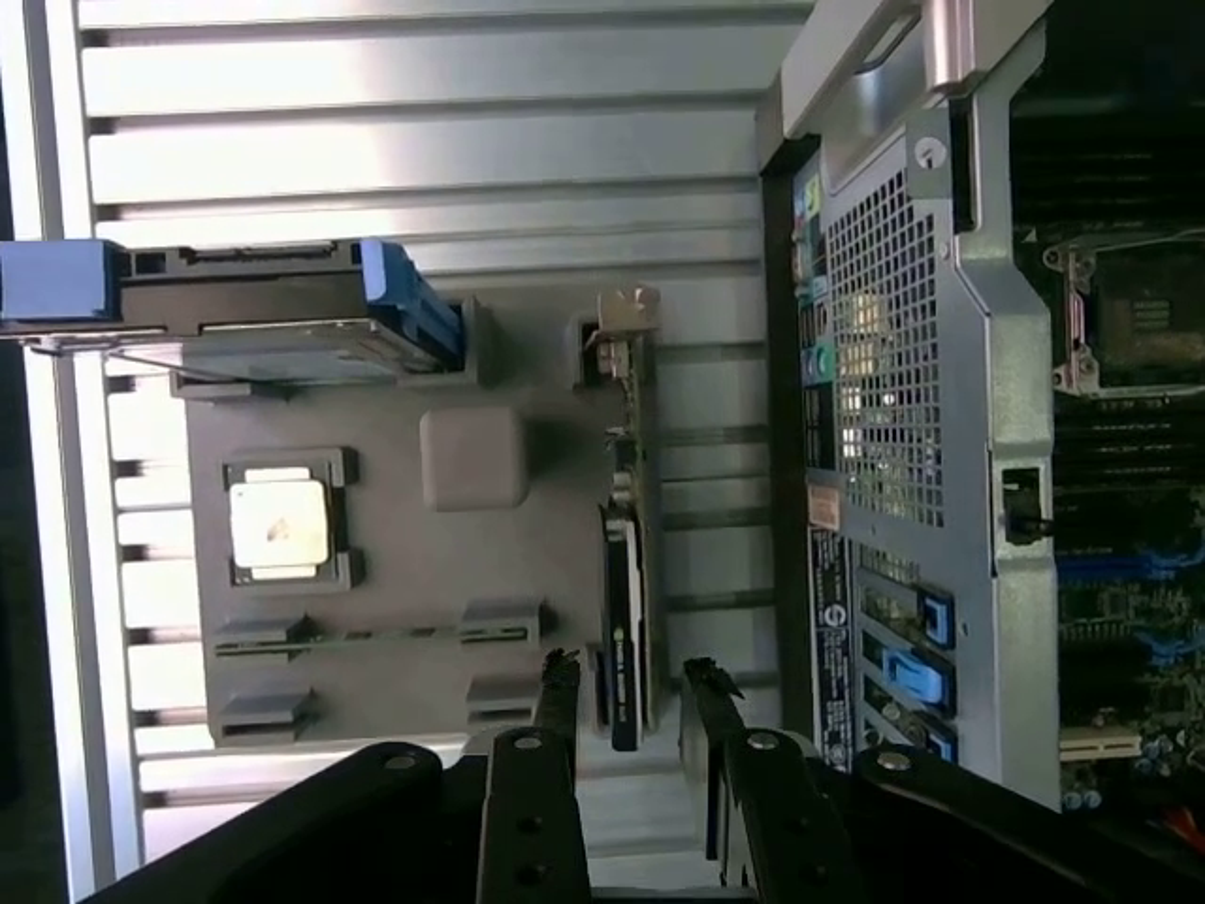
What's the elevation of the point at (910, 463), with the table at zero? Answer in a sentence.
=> It's 121 mm up.
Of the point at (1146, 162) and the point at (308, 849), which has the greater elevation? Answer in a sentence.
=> It's the point at (308, 849).
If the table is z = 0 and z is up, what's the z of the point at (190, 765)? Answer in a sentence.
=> It's 0 mm up.
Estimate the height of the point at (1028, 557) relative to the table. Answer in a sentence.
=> Its height is 168 mm.
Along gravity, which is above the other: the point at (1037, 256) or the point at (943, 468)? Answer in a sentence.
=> It's the point at (943, 468).
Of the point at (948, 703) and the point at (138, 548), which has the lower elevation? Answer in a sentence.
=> It's the point at (138, 548).
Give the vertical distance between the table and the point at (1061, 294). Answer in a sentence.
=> It's 19 mm up.
